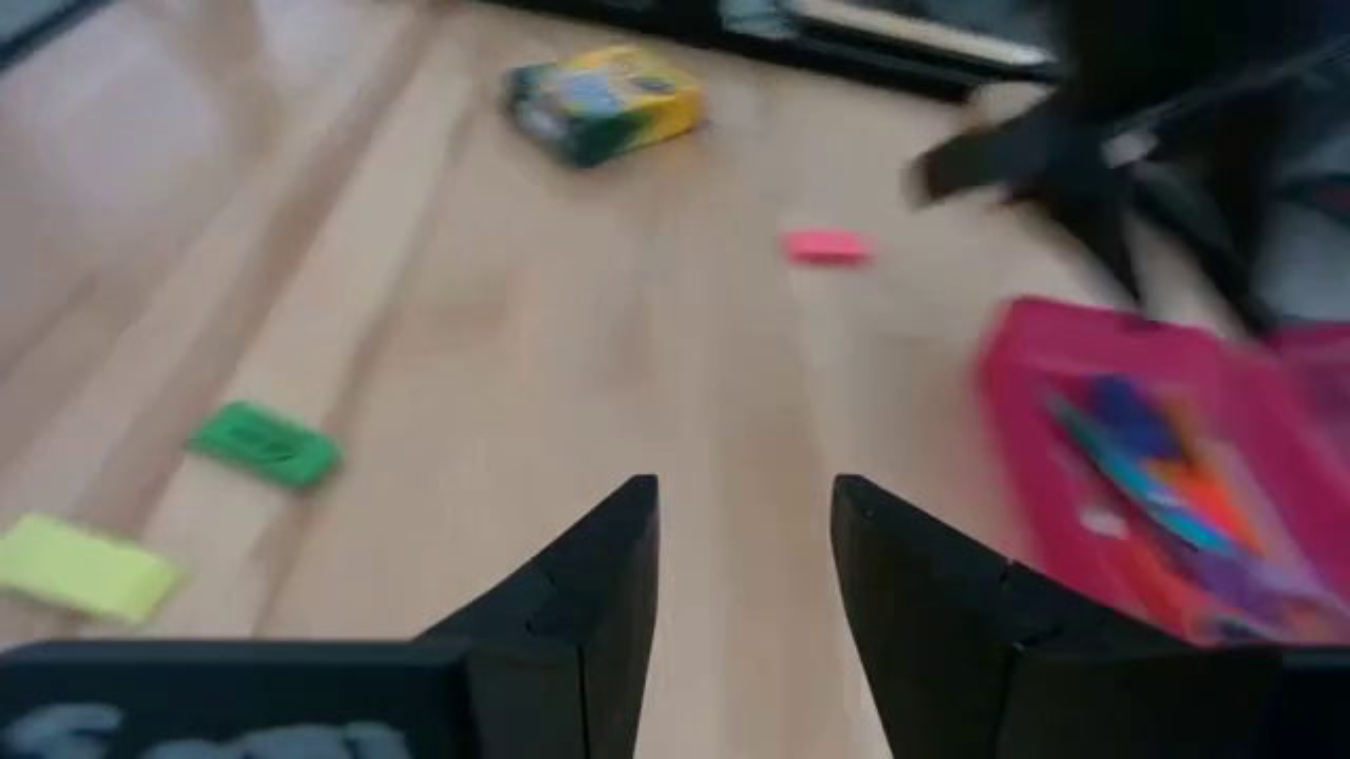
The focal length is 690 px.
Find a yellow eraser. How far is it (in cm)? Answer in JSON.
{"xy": [68, 566], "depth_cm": 19.8}
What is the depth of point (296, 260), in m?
0.305
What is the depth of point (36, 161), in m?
0.313
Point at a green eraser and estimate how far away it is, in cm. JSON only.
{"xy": [245, 435], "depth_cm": 23.8}
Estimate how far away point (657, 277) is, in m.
0.349
